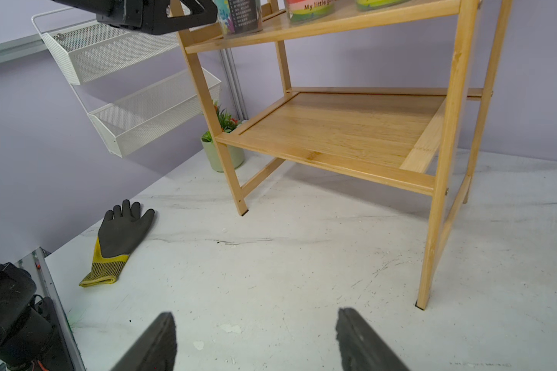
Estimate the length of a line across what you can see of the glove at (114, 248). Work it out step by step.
Physical size ~ 21.4 cm
Edge pixels: (98, 284), (136, 202)
Size in pixels = sqrt((136 - 98)**2 + (284 - 202)**2) = 90 px
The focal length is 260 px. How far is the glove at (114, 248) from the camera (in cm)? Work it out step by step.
Distance = focal length * physical size / size in pixels = 260 * 21.4 / 90 = 61.8 cm
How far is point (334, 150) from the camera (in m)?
0.34
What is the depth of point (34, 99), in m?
0.58
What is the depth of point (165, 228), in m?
0.58
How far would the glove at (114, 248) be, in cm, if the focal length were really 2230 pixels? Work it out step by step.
Distance = focal length * physical size / size in pixels = 2230 * 21.4 / 90 = 530.2 cm
